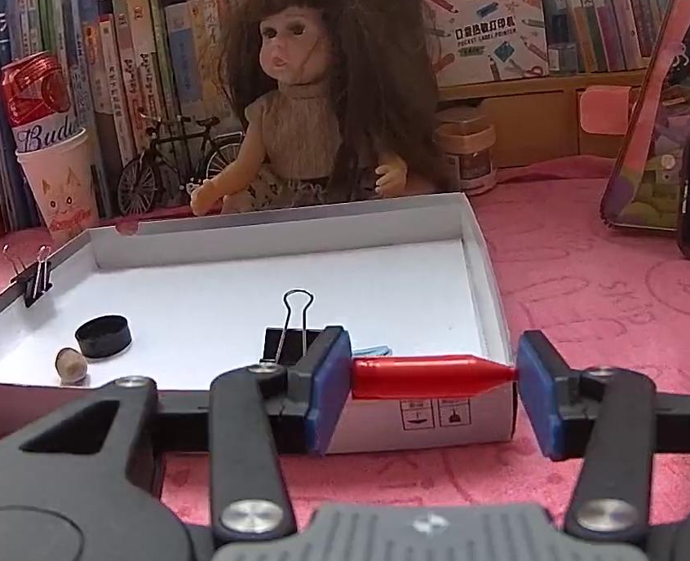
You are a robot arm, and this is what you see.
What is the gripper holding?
It is holding a red, tapered object, like a pen cap, between its jaws.
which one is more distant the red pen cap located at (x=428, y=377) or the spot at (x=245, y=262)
the spot at (x=245, y=262)
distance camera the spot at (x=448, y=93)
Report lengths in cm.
approx. 54.0 centimeters
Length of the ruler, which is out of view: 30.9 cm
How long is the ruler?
30.9 cm
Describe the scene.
A two-jaw gripper is in front of a shallow white box on a pink cloth, with binder clips, a round black lid-like object and a small brown object in the box area. Behind it sit a long-haired doll, a model bicycle and a can stacked on a paper cup. Rows of books line the background.
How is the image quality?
Well lit, slightly soft and grainy.
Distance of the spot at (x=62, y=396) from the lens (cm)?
approx. 24.6 centimeters
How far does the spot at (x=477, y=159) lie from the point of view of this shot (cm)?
approx. 50.6 centimeters
